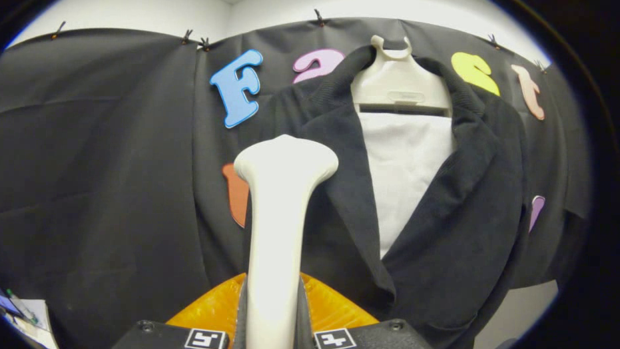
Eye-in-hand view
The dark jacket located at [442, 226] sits 0.20 m from the camera.
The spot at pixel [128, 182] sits 0.54 m from the camera.
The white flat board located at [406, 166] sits 0.23 m from the camera.
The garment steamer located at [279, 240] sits 0.12 m from the camera.
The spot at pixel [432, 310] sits 0.19 m from the camera.
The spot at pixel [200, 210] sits 0.80 m from the camera.
